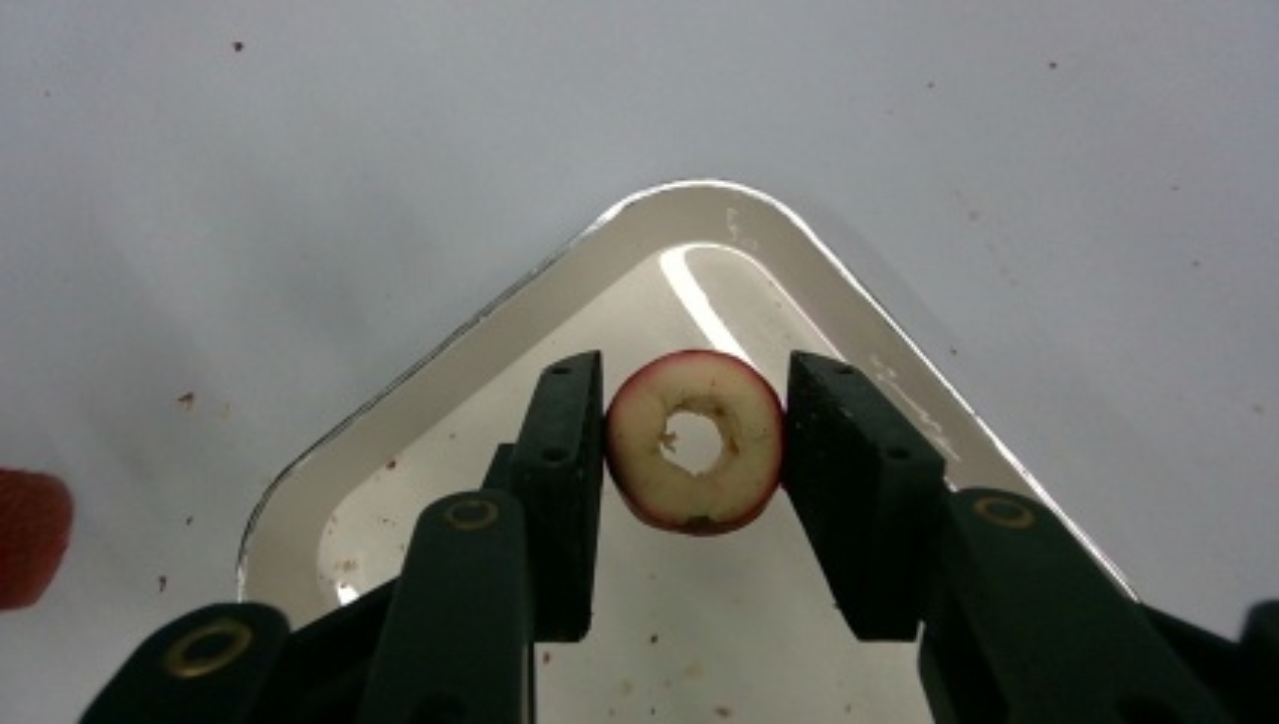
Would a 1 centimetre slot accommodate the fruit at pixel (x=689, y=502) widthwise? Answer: No
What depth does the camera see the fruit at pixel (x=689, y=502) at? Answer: Roughly 8.2 centimetres
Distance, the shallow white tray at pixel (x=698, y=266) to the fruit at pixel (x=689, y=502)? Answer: Roughly 8.5 centimetres
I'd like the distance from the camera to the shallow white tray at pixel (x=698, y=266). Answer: Roughly 15.7 centimetres
